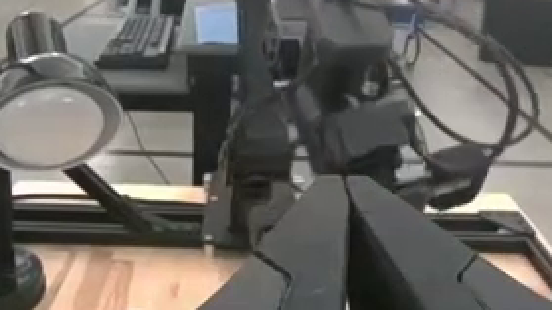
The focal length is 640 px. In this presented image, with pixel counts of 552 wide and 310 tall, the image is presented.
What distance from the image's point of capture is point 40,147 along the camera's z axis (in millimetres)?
599

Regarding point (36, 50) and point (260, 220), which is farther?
point (260, 220)

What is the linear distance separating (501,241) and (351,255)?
0.831 meters

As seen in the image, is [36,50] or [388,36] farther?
[36,50]

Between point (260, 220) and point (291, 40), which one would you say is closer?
point (291, 40)

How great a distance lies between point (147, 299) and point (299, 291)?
702 mm

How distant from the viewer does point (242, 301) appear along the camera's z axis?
0.066m

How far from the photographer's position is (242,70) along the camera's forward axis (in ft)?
2.587

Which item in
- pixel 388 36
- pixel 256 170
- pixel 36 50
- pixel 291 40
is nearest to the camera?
pixel 388 36

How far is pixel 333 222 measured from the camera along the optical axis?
86mm

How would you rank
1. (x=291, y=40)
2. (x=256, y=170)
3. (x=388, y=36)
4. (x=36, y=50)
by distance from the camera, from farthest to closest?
1. (x=256, y=170)
2. (x=36, y=50)
3. (x=291, y=40)
4. (x=388, y=36)

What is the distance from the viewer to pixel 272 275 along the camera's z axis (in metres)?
0.072

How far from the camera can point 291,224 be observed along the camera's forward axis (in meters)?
0.086

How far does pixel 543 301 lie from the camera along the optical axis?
6.7cm

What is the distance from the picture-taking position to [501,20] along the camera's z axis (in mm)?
4675

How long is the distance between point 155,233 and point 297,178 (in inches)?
7.70

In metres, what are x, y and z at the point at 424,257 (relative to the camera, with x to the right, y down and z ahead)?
(0.017, 0.012, 0.076)

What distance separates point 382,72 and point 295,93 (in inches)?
2.85

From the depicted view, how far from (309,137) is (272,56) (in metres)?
0.089

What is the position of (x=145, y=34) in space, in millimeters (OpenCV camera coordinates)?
(-314, -292, 1532)

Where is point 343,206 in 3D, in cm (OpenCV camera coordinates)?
(1.0, 0.7, 9.2)

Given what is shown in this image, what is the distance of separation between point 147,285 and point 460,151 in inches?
16.77

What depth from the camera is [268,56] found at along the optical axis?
56.0cm
